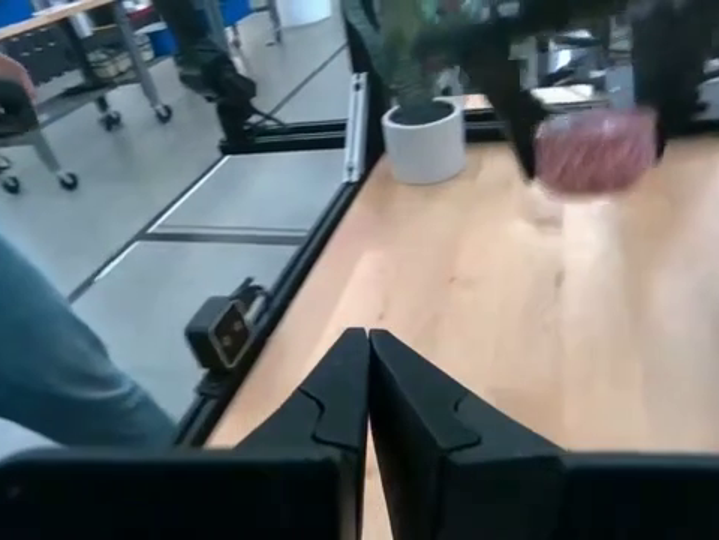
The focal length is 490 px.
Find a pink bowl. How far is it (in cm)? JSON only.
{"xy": [595, 144], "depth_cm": 26.2}
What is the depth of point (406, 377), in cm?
8.0
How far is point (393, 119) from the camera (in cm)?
59.7
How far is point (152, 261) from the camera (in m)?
2.27
